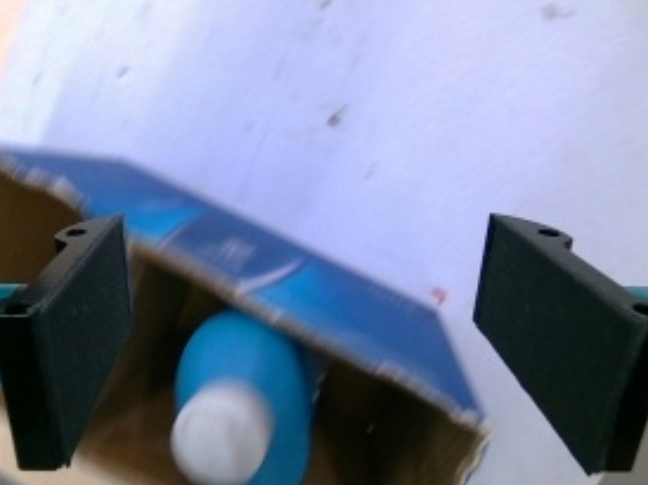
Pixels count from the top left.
[request] How wide is the white cap, so I know how far to open the claw in inches? Digits only.
[reply] 1.3
